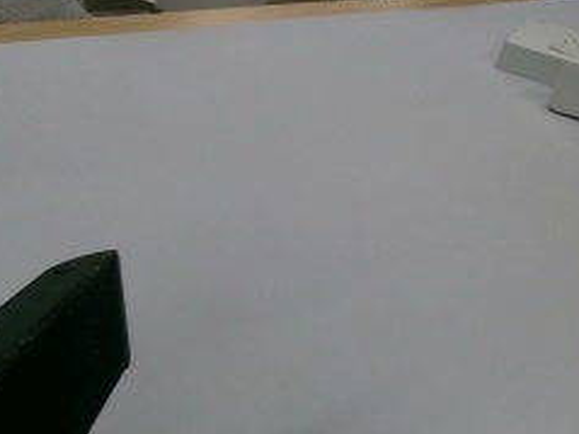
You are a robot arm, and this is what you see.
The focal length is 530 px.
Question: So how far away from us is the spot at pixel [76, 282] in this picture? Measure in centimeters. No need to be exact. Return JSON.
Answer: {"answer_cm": 8}

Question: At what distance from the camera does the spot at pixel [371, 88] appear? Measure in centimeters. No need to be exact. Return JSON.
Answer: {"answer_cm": 40}

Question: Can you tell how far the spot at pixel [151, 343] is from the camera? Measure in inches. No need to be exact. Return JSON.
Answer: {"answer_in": 8}

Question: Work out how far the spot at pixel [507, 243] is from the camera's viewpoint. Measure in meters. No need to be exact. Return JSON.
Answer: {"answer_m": 0.27}

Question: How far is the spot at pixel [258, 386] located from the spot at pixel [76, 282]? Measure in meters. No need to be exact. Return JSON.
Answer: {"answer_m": 0.12}

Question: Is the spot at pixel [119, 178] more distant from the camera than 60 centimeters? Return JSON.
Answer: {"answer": false}

